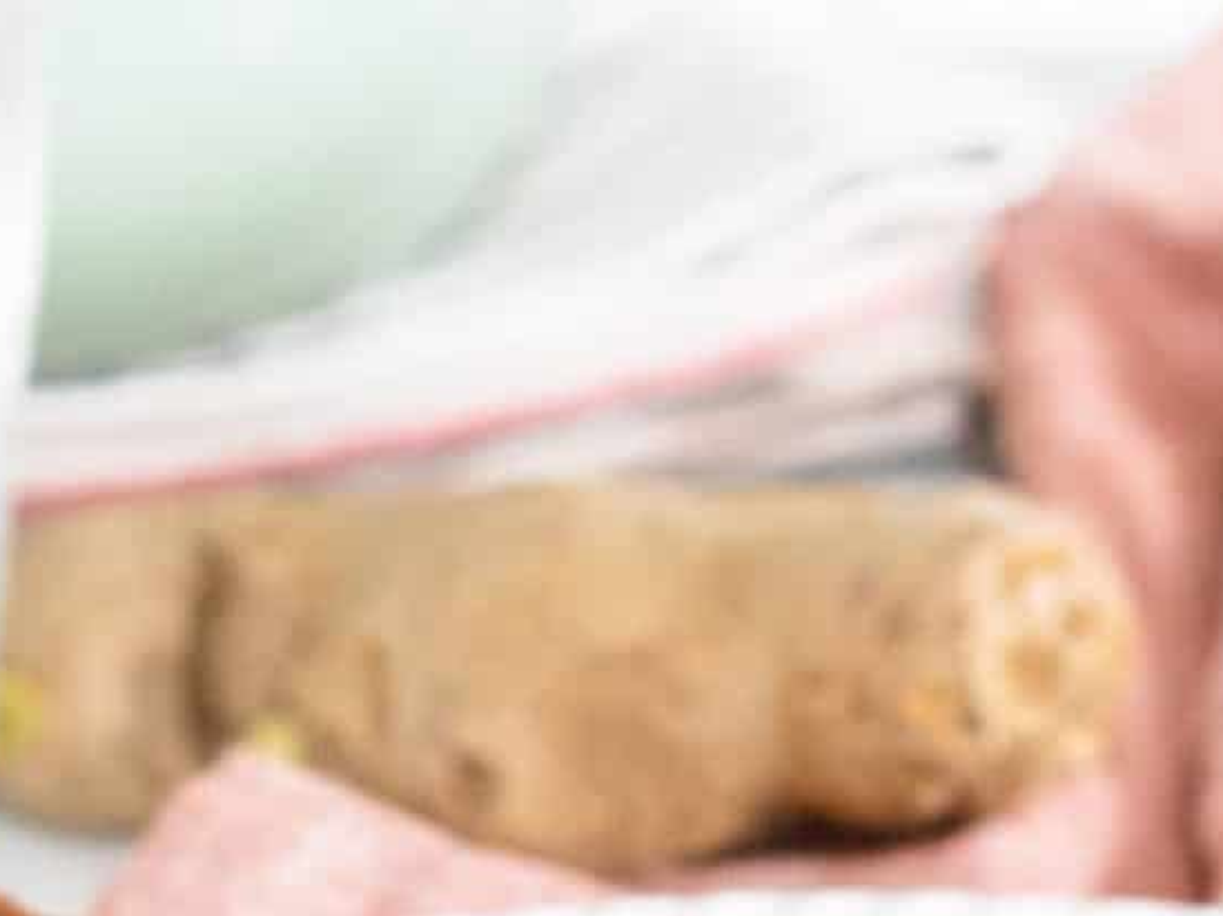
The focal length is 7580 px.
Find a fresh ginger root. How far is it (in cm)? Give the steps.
Location: (564, 654)
Endpoints: (3, 654), (1126, 654)
Span in pixels = 1126 − 3 = 1123 px
True span ≈ 10.8 cm
Depth = focal length × true span ÷ span in pixels = 7580 × 10.8 ÷ 1123 = 72.9 cm
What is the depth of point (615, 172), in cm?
81.6
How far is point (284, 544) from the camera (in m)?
0.745
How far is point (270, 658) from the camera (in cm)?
73.9
